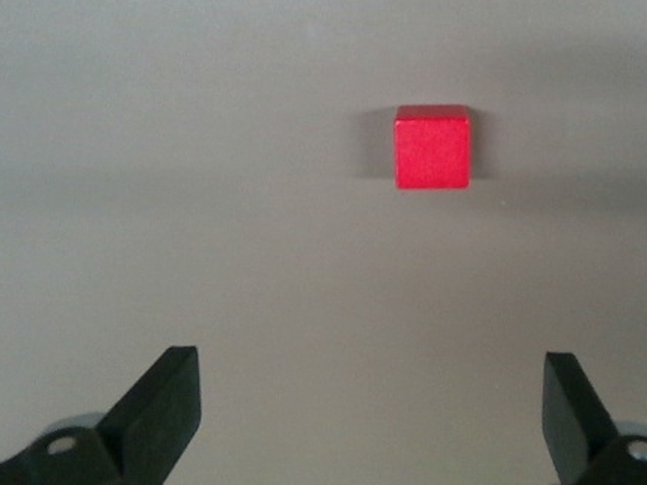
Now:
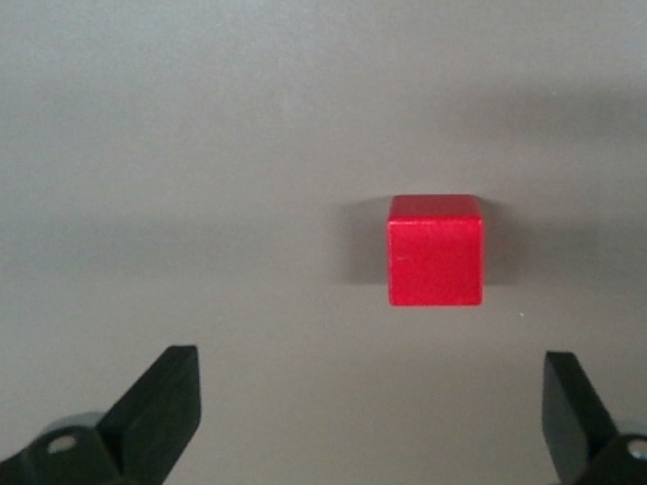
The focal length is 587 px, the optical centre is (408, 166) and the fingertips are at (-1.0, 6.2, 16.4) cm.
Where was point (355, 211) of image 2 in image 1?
[367, 118]
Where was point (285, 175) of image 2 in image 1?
[310, 90]
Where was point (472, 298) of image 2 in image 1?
[461, 183]
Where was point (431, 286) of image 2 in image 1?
[428, 173]
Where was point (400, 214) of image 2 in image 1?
[404, 117]
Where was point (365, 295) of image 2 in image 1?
[375, 187]
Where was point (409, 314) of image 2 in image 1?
[410, 196]
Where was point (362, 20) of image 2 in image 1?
out of view
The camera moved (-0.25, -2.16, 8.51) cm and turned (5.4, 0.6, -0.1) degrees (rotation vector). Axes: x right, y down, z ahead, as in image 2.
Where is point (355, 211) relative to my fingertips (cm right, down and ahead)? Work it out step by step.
Match in image 1: (367, 118)
Lens distortion: small
Without the rotation = (367, 118) rotated by (-5.4, -0.6, 0.1) degrees = (361, 173)
Shift in y = 173 - 211 = -38 px
Pixels from centre = 173 - 166 = 7 px
Depth = (focal length * move down - pixels from centre * move ahead) / shift = (587 * (-2.16) - 7 * 8.51) / (-38) = (-1267.92 - 59.57) / (-38) = -1327.49 / (-38) = 34.9 cm
Right of the camera = (x - centre x) * depth / focal length = (355 - 408) * 34.9 / 587 = -3.2 cm
Down from the camera = (y - centre y) * depth / focal length = (211 - 166) * 34.9 / 587 = 2.7 cm
From the fingertips = (right, down, depth) - fingertips = (-3.2, 2.7, 34.9) - (-1.0, 6.2, 16.4) = (-2.2, -3.5, 18.5) cm
Between the fingers? no
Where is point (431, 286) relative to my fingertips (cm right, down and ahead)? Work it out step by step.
Match in image 1: (428, 173)
Lens distortion: small
Without the rotation = (428, 173) rotated by (-5.4, -0.6, 0.1) degrees = (422, 229)
Shift in y = 229 - 286 = -57 px
Pixels from centre = 229 - 166 = 63 px
Depth = (focal length * move down - pixels from centre * move ahead) / shift = (587 * (-2.16) - 63 * 8.51) / (-57) = (-1267.92 - 536.13) / (-57) = -1804.05 / (-57) = 31.6 cm
Right of the camera = (x - centre x) * depth / focal length = (431 - 408) * 31.6 / 587 = 1.2 cm
Down from the camera = (y - centre y) * depth / focal length = (286 - 166) * 31.6 / 587 = 6.5 cm
From the fingertips = (right, down, depth) - fingertips = (1.2, 6.5, 31.6) - (-1.0, 6.2, 16.4) = (2.2, 0.3, 15.2) cm
Between the fingers? no
